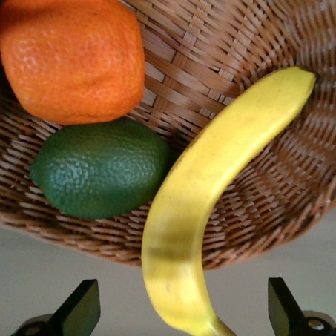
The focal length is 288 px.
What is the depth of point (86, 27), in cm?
12.7
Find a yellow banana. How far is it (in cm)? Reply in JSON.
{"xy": [201, 193], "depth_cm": 17.0}
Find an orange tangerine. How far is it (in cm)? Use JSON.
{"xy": [71, 56], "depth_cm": 12.8}
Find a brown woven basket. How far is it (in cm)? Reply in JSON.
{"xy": [334, 111], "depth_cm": 17.5}
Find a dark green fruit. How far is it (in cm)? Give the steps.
Position in the image: (101, 167)
Edge pixels: (71, 216), (129, 119)
Apparent span = √((129 − 71)² + (216 − 119)²) = 113 px
Actual span ≈ 7.1 cm
Depth = focal length × actual span / apparent span = 288 × 7.1 / 113 = 18.1 cm
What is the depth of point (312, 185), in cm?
19.0
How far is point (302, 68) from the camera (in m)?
0.181
